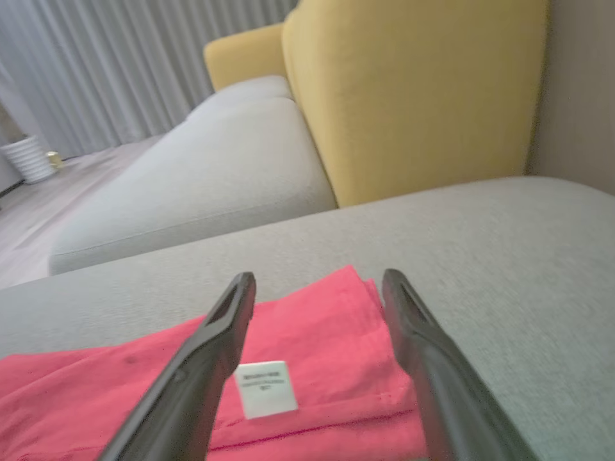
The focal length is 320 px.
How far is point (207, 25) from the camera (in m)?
2.98
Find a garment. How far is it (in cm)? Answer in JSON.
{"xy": [28, 407], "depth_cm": 18.7}
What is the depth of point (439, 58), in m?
0.39
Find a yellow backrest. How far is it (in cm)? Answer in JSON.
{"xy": [412, 71], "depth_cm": 40.1}
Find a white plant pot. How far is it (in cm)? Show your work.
Pixel: (25, 154)
Opposite edges: (15, 167), (43, 151)
Apparent size = √((43 - 15)² + (167 - 151)²) = 32 px
Physical size ≈ 28.5 cm
Distance = focal length · physical size / apparent size = 320 · 28.5 / 32 = 285.0 cm
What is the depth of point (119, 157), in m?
2.88
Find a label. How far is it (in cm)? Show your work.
Pixel: (261, 378)
Opposite edges: (240, 394), (290, 381)
Apparent size = √((290 - 240)² + (394 - 381)²) = 52 px
Physical size ≈ 2.6 cm
Distance = focal length · physical size / apparent size = 320 · 2.6 / 52 = 16.0 cm
